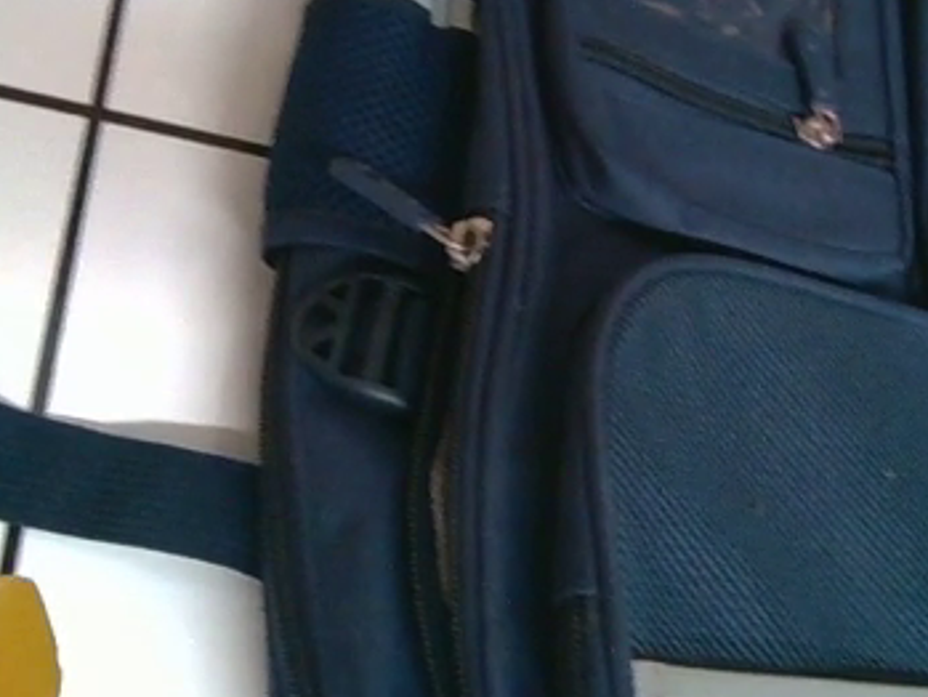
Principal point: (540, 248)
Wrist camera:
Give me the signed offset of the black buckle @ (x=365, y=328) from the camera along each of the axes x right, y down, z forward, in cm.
(-4.1, 1.9, 24.6)
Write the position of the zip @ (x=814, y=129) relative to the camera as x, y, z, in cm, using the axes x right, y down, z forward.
(8.0, -3.5, 30.4)
